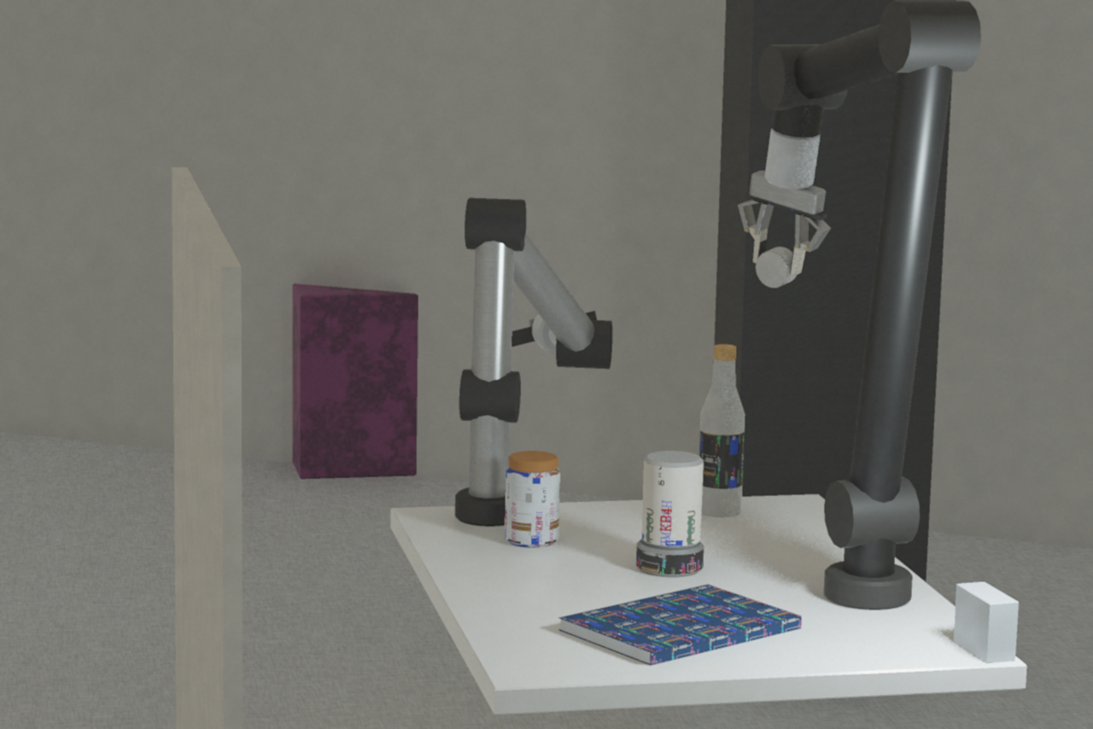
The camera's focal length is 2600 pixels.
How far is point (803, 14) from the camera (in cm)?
447.5
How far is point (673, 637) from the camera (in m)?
2.954
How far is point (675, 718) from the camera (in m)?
4.571
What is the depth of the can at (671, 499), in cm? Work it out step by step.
Actual span ~ 12.1 cm
Endpoints: (670, 548), (673, 451)
Span in the image = sqrt((673 - 670)**2 + (548 - 451)**2) = 97 px
Distance from the camera = focal length * actual span / span in the image = 2600 * 12.1 / 97 = 324.3 cm
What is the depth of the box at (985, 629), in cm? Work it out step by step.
Actual span ~ 8.8 cm
Endpoints: (983, 660), (988, 585)
Span in the image = sqrt((988 - 983)**2 + (660 - 585)**2) = 75 px
Distance from the camera = focal length * actual span / span in the image = 2600 * 8.8 / 75 = 305.1 cm
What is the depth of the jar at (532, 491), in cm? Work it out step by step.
Actual span ~ 12.4 cm
Endpoints: (531, 547), (533, 451)
Span in the image = sqrt((533 - 531)**2 + (547 - 451)**2) = 96 px
Distance from the camera = focal length * actual span / span in the image = 2600 * 12.4 / 96 = 335.8 cm
